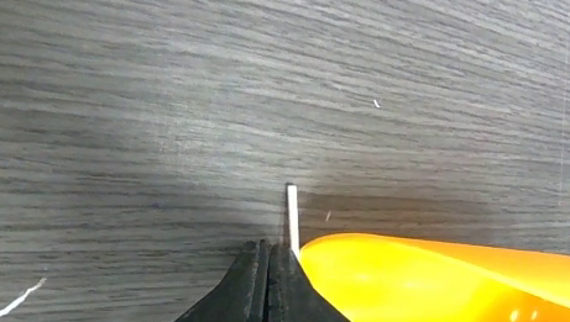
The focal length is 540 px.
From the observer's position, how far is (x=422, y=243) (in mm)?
146

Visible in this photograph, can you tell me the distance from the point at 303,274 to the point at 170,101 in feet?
0.17

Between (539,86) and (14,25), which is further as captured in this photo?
(539,86)

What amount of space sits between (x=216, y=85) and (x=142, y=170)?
0.03 meters

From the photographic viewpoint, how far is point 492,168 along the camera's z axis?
193 mm

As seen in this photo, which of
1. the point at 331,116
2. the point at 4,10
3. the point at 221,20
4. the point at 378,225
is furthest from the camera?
the point at 378,225

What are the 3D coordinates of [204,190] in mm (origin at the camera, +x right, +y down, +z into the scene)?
(-21, 8, 137)

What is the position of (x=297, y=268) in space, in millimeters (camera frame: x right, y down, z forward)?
(3, 25, 123)

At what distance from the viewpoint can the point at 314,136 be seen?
15.0 centimetres

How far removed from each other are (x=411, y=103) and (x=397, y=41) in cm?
2.0

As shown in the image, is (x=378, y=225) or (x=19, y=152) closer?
(x=19, y=152)

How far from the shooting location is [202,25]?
125 mm

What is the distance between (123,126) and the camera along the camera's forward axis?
4.82 inches

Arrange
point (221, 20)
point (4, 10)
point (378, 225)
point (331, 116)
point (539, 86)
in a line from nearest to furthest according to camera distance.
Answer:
point (4, 10) < point (221, 20) < point (331, 116) < point (378, 225) < point (539, 86)

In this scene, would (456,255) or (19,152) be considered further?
(456,255)

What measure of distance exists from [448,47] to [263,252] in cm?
8.5

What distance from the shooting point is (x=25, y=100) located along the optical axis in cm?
11.0

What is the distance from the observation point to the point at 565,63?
198 millimetres

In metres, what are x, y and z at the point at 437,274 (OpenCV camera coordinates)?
(0.047, 0.035, 0.164)

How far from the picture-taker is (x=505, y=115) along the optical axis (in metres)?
0.19

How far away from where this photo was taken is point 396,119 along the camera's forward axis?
0.16 meters

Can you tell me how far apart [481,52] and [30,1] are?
0.13 meters

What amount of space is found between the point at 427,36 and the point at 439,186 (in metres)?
0.05
